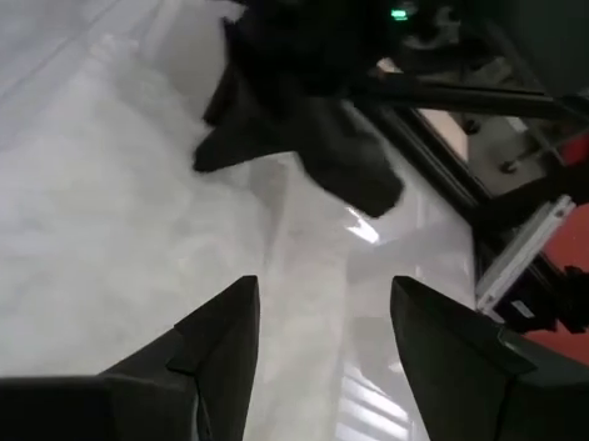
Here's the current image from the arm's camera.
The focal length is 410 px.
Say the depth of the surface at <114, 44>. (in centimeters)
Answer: Somewhere near 24.2 cm.
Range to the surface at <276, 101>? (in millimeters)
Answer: Approximately 200 mm.
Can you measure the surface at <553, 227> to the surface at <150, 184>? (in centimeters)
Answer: Approximately 41.9 cm.
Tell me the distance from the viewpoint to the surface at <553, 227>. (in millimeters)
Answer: Around 439 mm.
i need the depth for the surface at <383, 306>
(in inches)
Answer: Roughly 13.0 in.
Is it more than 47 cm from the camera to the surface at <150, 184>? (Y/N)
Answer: N
